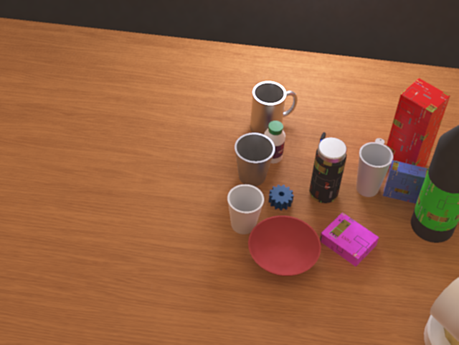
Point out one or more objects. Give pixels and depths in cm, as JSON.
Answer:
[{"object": "bowl", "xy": [284, 245], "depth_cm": 156.3}]

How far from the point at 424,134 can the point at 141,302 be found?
64.1 cm

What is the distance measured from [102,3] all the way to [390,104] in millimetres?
771

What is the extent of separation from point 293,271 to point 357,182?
10.07 inches

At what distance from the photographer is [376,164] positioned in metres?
1.646

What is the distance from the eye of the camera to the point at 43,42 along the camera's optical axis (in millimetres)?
1930

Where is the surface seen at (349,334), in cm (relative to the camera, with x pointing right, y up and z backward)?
(21.8, -29.3, -144.6)

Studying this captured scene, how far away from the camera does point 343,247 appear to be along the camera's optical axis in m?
1.536

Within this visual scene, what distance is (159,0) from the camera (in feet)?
6.557

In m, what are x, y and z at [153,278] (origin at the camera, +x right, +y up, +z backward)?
(-0.144, -0.200, -1.507)

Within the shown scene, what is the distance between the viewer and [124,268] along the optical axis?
59.81 inches

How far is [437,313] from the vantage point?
136.9cm

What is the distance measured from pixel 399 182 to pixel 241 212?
0.341 m

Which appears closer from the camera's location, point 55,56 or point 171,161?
point 171,161

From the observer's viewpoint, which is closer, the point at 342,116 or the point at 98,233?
the point at 98,233

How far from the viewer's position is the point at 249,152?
1.667 meters

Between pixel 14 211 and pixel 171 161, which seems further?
pixel 171 161

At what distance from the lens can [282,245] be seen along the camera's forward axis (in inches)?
61.54
